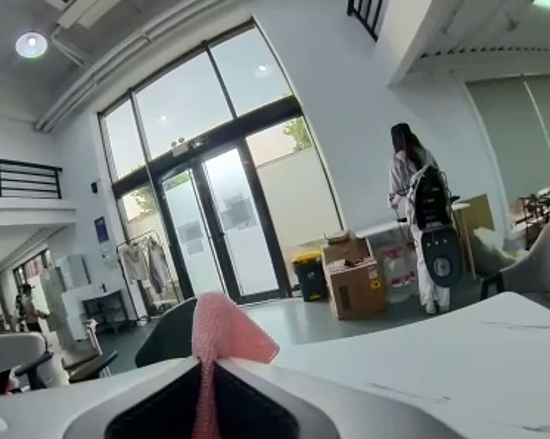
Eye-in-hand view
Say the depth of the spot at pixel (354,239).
roughly 2.41 m
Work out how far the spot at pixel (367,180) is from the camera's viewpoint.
roughly 2.71 m
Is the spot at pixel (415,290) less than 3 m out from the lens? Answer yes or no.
yes
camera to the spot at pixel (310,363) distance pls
roughly 0.38 m
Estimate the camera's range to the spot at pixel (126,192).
roughly 3.35 m
